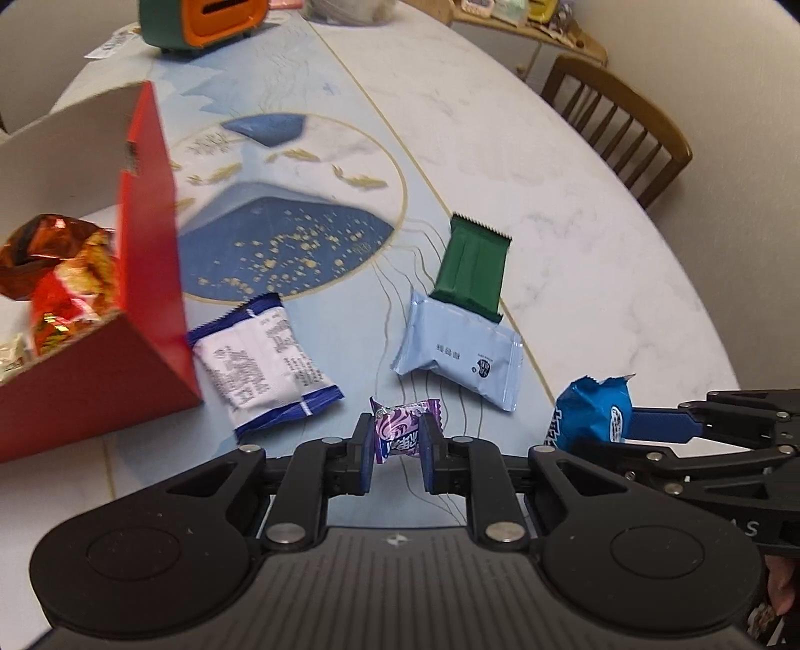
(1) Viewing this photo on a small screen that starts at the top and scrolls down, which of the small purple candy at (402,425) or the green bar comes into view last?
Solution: The small purple candy
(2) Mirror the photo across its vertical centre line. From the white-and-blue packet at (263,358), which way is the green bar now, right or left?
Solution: Left
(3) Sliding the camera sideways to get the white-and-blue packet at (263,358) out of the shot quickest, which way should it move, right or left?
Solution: Right
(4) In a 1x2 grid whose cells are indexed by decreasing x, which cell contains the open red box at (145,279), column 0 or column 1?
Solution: Column 1
